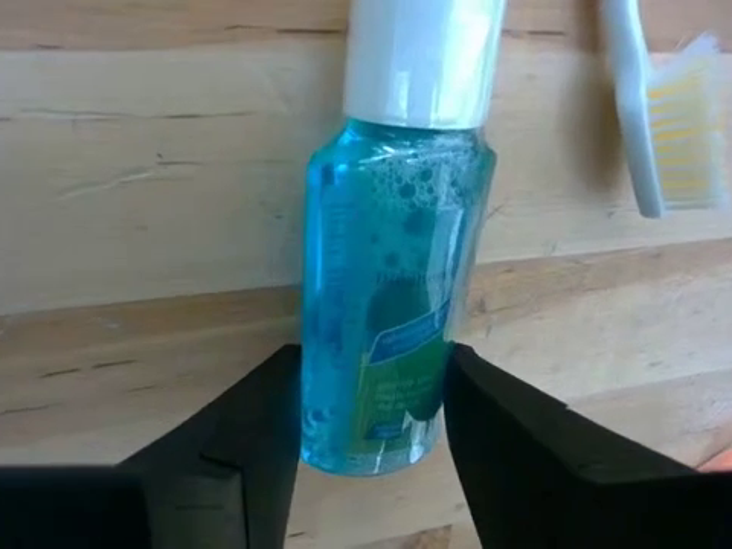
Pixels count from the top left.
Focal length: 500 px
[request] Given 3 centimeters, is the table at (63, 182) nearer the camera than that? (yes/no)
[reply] no
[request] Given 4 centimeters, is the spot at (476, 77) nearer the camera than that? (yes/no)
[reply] no
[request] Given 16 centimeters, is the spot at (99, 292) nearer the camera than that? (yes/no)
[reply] yes
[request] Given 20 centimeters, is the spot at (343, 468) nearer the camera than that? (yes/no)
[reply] yes
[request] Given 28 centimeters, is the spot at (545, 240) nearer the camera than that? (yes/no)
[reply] yes
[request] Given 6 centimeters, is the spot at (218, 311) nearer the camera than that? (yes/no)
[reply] no
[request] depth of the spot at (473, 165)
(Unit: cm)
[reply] 8.3 centimeters
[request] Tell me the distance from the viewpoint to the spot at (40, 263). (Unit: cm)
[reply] 8.3 centimeters
